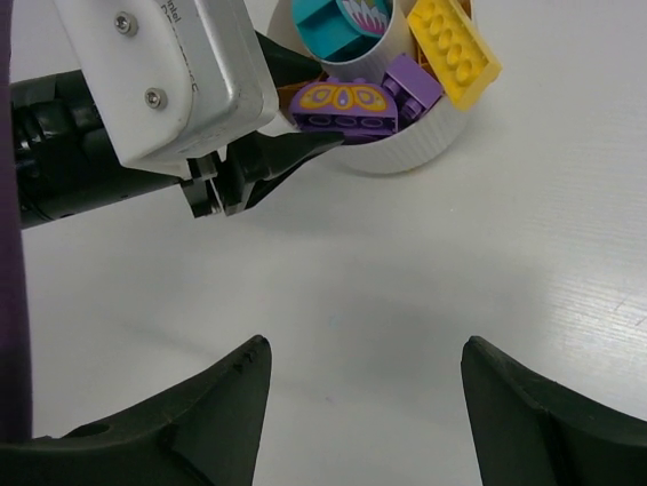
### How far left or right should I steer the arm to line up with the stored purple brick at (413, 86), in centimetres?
right by 2.7 cm

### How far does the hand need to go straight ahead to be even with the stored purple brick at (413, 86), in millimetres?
165 mm

